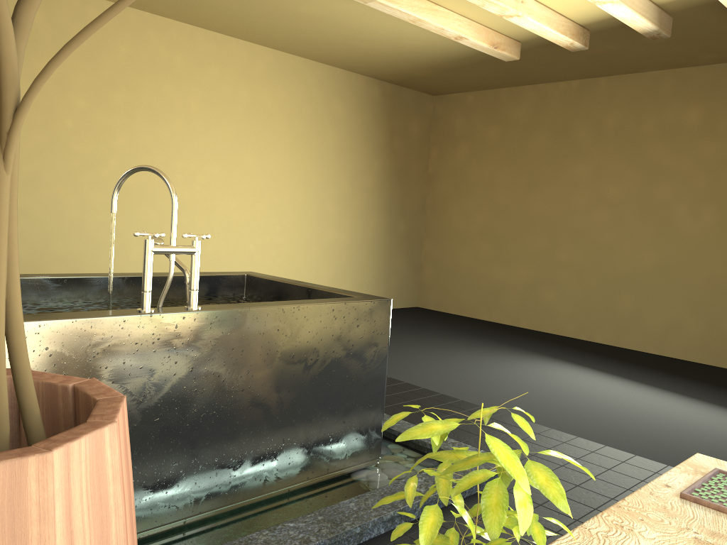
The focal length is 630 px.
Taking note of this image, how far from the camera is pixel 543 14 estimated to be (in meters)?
4.39

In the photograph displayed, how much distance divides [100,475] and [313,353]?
2.11 m

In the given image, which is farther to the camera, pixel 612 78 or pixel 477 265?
pixel 477 265

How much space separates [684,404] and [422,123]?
184 inches

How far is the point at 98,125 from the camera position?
505 cm

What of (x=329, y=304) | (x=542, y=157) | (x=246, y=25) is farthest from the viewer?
(x=542, y=157)

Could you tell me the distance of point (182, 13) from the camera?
521 cm

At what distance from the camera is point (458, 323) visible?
6.96 metres

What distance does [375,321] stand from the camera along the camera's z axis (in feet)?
8.66

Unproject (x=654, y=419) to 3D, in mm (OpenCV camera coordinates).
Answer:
(1766, 946, 3815)

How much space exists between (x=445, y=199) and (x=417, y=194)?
13.9 inches

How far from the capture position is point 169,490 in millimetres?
2043

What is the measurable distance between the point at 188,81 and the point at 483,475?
5.53 m

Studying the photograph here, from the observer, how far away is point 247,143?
6035 millimetres

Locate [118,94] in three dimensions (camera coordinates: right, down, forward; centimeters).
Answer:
(-200, -138, 513)

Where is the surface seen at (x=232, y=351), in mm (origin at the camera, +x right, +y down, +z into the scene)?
(-449, 304, 2160)

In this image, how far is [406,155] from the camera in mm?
7613

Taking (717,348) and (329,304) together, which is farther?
(717,348)

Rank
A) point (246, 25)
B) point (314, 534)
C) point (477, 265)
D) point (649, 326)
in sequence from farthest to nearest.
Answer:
point (477, 265) → point (649, 326) → point (246, 25) → point (314, 534)

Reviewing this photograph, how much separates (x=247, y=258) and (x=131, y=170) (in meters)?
4.14

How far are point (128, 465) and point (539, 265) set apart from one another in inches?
266

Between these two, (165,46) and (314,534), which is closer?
(314,534)

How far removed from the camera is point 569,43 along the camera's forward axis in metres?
4.77
